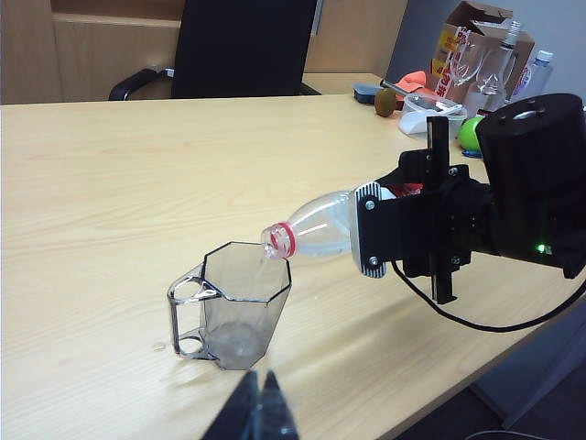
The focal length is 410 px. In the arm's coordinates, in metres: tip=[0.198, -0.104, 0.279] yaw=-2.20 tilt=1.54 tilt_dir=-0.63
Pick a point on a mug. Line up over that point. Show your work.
Mug: at (240, 307)
Spot straight below the gripper: below the picture
Gap right in the picture ≈ -0.019 m
Gap up in the picture ≈ 0.195 m
Picture right, in the arm's axes = (cos(yaw), sin(yaw)) = (cos(-2.20), sin(-2.20)) = (-0.589, -0.808)
Picture up, in the arm's axes = (-sin(yaw), cos(yaw)) = (0.808, -0.589)
Move = gap right × picture right + gap up × picture up = -0.019 × (-0.589, -0.808) + 0.195 × (0.808, -0.589) = (0.169, -0.100) m
Goal = tip + move = (0.198, -0.104) + (0.169, -0.100) = (0.367, -0.204) m
Distance to move = √(0.169² + (-0.100)²) = 0.196 m
Lined up before the move (within 0.02 m)? 0.196 ≥ 0.02, so no
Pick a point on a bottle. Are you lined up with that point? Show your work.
Bottle: at (316, 229)
Spot straight below the gripper: below the picture
Gap right in the picture ≈ 0.036 m
Gap up in the picture ≈ 0.248 m
Picture right, in the arm's axes = (cos(yaw), sin(yaw)) = (cos(-2.20), sin(-2.20)) = (-0.589, -0.808)
Picture up, in the arm's axes = (-sin(yaw), cos(yaw)) = (0.808, -0.589)
Move = gap right × picture right + gap up × picture up = 0.036 × (-0.589, -0.808) + 0.248 × (0.808, -0.589) = (0.179, -0.175) m
Goal = tip + move = (0.198, -0.104) + (0.179, -0.175) = (0.377, -0.279) m
Distance to move = √(0.179² + (-0.175)²) = 0.250 m
Lined up (within 0.02 m)? 0.250 ≥ 0.02, so no
